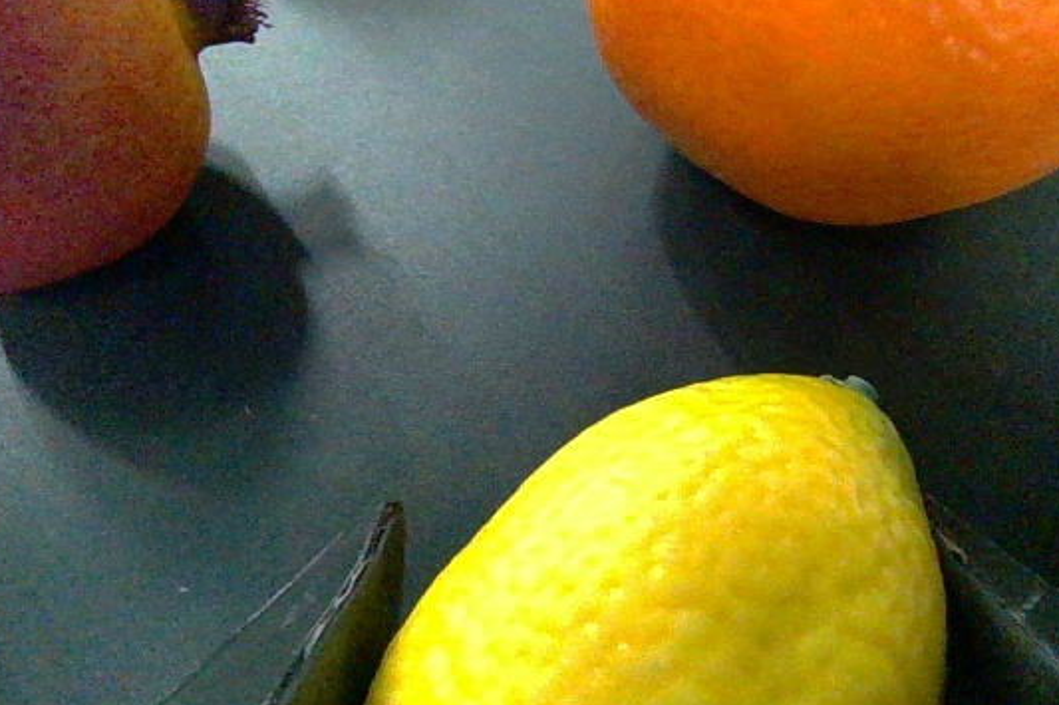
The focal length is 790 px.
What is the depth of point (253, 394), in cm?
13.7
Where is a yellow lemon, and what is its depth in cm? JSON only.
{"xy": [678, 602], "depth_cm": 6.5}
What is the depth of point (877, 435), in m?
0.085
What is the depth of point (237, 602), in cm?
11.9
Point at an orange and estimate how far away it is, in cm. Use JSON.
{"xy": [897, 26], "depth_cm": 8.9}
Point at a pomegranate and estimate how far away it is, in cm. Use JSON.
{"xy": [42, 86], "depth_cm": 10.8}
